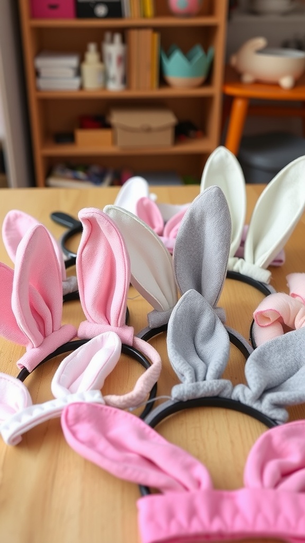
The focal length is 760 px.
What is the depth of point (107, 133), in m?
3.08
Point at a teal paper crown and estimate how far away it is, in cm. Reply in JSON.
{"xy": [187, 62], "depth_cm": 290.2}
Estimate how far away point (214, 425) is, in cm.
158.9
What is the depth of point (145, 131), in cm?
303.6
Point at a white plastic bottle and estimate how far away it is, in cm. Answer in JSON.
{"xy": [116, 63], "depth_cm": 293.0}
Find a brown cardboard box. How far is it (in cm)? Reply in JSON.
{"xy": [143, 127], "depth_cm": 301.9}
